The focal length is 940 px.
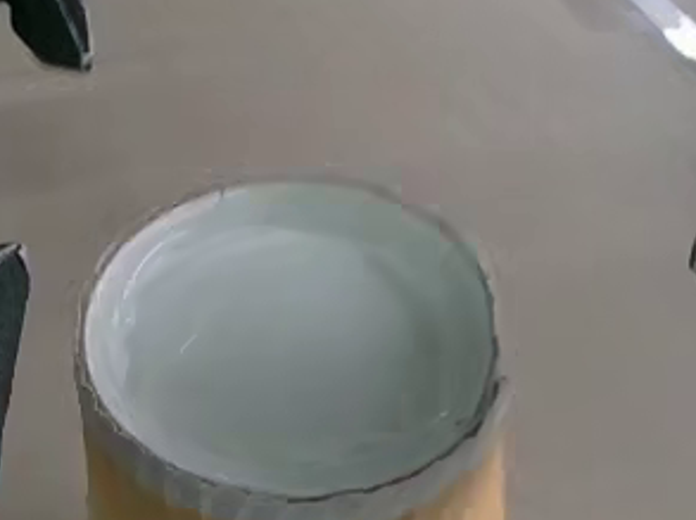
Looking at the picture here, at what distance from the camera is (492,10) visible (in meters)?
0.496

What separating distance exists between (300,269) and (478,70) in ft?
1.090

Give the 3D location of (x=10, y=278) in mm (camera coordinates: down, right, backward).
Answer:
(2, -35, -96)

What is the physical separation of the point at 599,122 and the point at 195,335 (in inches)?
12.92

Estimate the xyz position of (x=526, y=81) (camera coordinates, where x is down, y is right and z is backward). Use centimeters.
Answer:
(-8.6, 8.5, -44.9)

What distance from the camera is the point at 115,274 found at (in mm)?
141

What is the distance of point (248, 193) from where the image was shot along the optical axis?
151mm

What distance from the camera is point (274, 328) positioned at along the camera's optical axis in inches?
5.39

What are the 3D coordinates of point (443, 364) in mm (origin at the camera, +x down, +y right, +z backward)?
(14, 13, -132)

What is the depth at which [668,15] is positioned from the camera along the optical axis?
494 mm

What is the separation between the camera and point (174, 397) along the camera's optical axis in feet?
0.421

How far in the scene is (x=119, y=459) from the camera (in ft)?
0.418

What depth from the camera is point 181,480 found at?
121 millimetres

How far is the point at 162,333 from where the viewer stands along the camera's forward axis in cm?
13.6

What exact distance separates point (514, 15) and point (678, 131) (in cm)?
11.8
